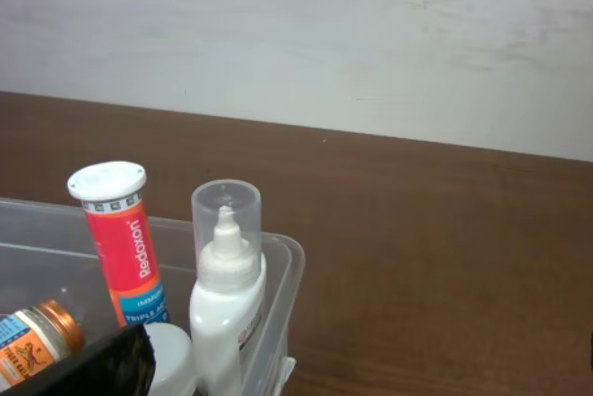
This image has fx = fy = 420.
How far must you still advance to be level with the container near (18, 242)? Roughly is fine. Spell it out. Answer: six inches
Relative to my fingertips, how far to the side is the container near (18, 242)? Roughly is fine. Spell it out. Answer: eight inches left
